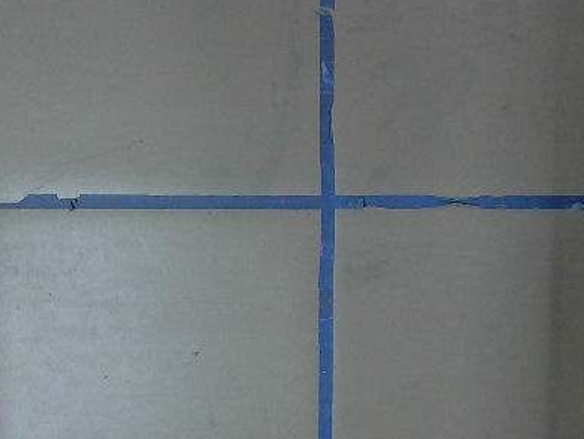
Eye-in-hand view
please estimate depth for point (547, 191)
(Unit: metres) 0.487 metres
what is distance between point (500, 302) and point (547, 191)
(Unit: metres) 0.086 metres
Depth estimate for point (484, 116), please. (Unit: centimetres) 48.4 centimetres
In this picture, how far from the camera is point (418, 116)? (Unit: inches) 19.1 inches
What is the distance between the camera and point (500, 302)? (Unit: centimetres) 49.6 centimetres
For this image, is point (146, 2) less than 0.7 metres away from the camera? yes
